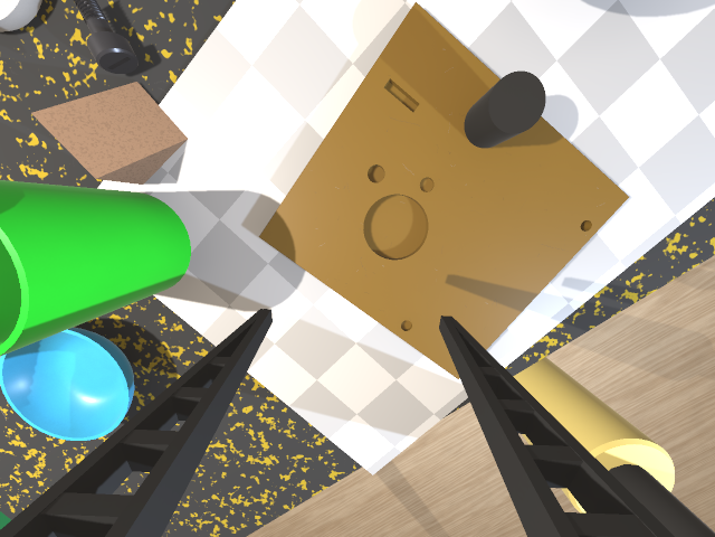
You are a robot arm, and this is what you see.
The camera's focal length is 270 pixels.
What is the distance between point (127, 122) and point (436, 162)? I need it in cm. 21
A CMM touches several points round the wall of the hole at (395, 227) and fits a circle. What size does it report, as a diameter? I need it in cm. 5
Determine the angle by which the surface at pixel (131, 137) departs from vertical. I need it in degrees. 54
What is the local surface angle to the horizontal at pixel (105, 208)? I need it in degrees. 90
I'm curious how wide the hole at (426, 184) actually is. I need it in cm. 1
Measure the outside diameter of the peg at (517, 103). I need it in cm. 3
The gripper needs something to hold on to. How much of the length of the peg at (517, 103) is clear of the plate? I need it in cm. 4
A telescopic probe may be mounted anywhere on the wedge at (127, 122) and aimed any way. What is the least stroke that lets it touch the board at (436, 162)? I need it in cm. 8
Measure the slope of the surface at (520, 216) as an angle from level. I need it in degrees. 0
